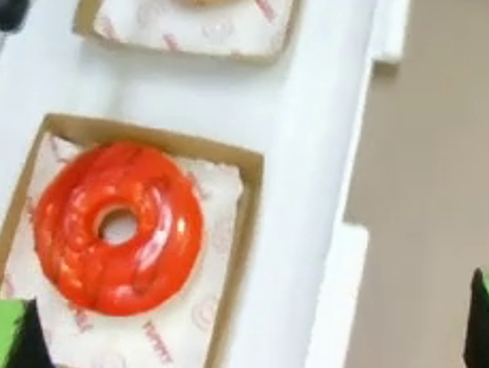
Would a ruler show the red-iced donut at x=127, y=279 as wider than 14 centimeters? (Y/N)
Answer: N
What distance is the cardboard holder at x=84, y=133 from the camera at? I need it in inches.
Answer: Its depth is about 17.1 inches.
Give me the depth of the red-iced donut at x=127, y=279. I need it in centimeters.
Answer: It's about 38.0 centimeters away.
